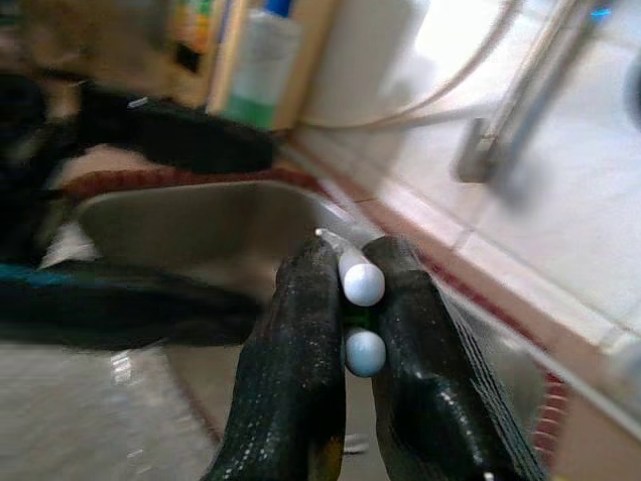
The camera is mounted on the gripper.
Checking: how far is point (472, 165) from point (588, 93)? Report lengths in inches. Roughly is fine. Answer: Around 5 in.
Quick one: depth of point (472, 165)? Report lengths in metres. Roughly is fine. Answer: Around 0.43 m.
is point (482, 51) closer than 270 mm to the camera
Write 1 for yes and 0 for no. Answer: 0
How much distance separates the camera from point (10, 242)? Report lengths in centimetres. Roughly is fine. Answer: Around 12 cm.
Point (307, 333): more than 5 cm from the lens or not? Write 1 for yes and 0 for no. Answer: 1
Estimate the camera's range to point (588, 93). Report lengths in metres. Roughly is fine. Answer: Around 0.41 m.
